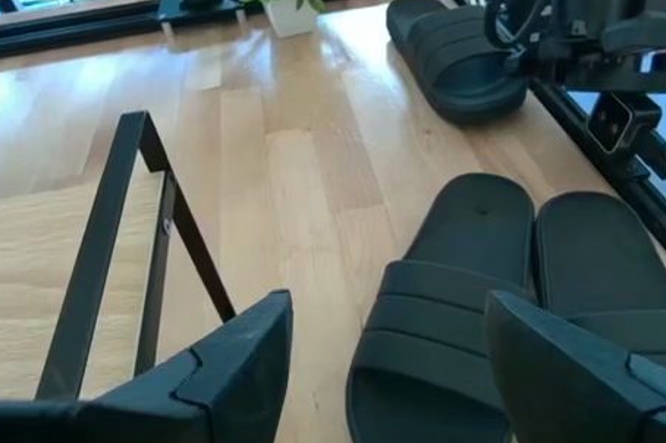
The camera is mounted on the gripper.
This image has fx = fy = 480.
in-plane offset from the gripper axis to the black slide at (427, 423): Right: 4 cm; down: 12 cm.
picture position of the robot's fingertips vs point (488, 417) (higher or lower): Higher.
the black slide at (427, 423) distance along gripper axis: 10 cm.
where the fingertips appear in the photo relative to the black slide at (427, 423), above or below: Above.
